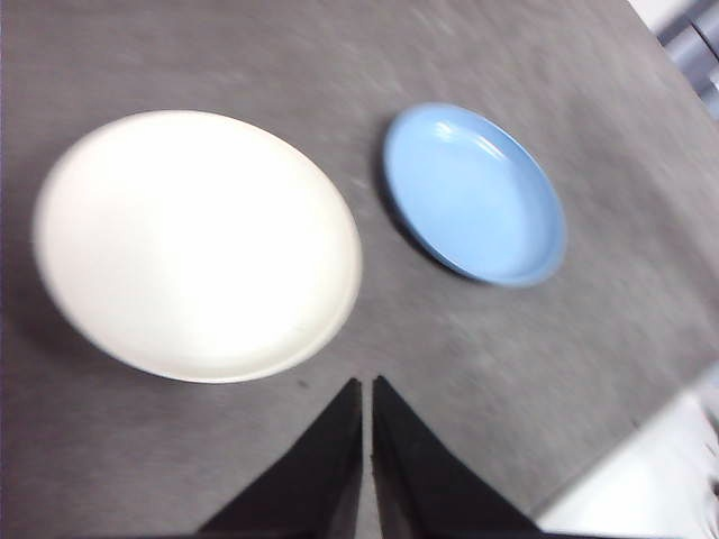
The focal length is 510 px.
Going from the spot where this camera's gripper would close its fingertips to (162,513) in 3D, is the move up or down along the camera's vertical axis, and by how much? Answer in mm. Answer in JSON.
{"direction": "down", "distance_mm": 103}

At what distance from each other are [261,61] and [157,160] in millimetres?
166

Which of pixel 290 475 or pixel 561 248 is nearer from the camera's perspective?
pixel 290 475

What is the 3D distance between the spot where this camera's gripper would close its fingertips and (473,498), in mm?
52

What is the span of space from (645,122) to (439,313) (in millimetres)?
556

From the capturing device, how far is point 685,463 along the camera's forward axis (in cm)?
47.6

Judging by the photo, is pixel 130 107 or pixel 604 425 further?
pixel 604 425

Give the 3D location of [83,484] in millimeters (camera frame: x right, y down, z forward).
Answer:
(-149, 112, 268)

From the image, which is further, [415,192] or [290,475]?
[415,192]

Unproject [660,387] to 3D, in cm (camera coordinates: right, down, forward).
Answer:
(29.0, 11.7, 51.0)

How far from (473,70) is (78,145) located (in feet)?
1.48

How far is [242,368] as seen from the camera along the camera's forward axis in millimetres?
316

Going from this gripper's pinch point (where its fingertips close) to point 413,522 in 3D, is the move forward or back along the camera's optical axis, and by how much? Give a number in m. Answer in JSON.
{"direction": "back", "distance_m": 0.052}

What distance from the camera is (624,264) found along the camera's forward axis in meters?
0.58

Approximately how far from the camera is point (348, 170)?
0.45 meters

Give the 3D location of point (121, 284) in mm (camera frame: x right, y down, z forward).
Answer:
(-150, 9, 312)

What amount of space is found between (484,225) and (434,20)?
29.7 centimetres

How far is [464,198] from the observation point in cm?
50.2

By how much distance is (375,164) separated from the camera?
0.47m

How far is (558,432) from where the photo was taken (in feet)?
1.40

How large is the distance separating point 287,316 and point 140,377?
0.10 meters

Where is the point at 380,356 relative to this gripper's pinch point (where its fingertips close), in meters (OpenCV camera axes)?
(0.008, 0.036, 0.262)

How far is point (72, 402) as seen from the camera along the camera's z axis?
0.28 m

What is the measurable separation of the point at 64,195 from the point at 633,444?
1.597 ft

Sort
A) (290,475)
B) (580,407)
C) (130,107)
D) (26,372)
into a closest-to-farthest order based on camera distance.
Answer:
(290,475) < (26,372) < (130,107) < (580,407)

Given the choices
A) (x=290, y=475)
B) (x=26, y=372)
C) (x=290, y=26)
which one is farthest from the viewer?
(x=290, y=26)

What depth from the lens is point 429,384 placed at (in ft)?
1.29
